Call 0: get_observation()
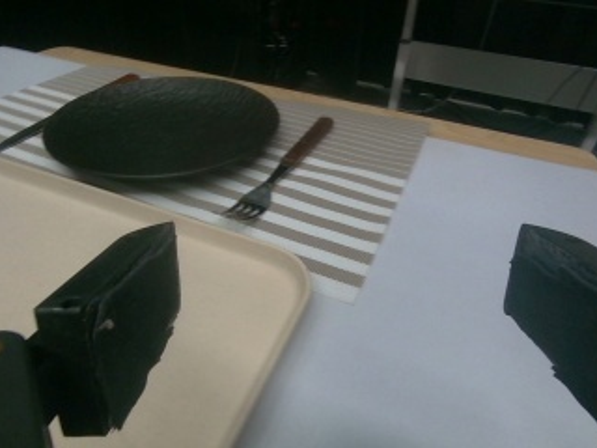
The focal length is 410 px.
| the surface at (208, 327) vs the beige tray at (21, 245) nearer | the surface at (208, 327) |
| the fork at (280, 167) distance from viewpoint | 351 mm |
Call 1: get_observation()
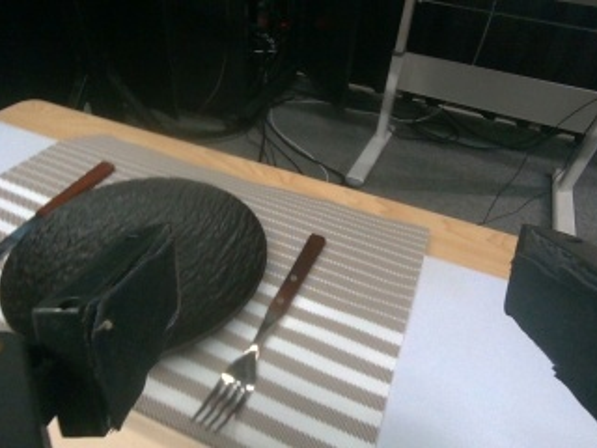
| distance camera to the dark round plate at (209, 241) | 371 mm |
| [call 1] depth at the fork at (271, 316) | 322 mm |
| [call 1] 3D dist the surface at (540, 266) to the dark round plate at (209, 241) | 317 mm |
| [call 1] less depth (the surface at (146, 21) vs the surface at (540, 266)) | the surface at (540, 266) |
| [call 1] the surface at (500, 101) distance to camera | 1487 mm |
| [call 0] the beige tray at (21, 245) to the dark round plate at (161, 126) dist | 176 mm |
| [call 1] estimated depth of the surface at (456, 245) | 433 mm |
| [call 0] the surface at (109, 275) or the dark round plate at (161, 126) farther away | the dark round plate at (161, 126) |
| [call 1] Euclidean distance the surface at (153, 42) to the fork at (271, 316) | 1306 mm |
